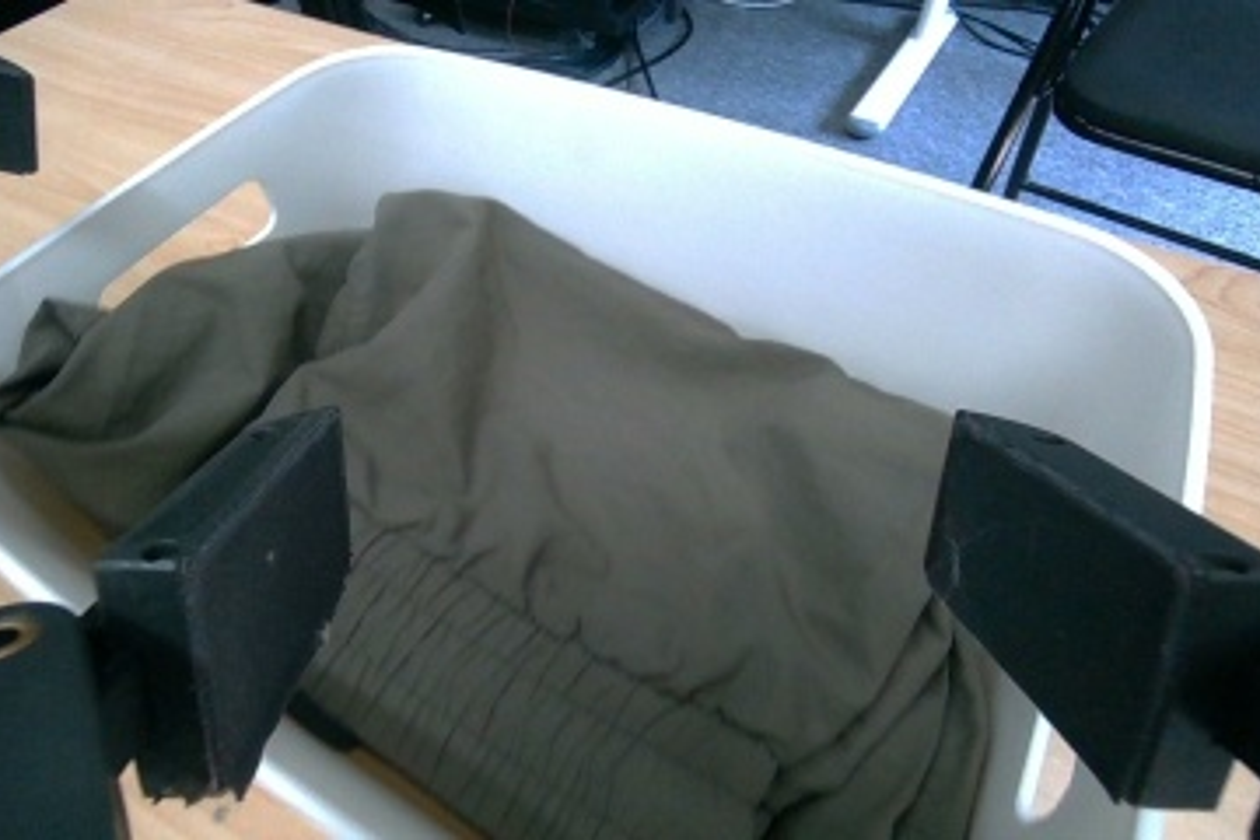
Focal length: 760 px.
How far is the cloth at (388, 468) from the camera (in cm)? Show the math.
True span ≈ 26.2 cm
Opposite edges: (45, 306), (982, 749)
Span in the image = √((982 − 45)² + (749 − 306)²) = 1036 px
Distance = focal length × true span / span in the image = 760 × 26.2 / 1036 = 19.2 cm
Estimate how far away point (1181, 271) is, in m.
0.311
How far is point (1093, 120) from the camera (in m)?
0.706
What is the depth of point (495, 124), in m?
0.269
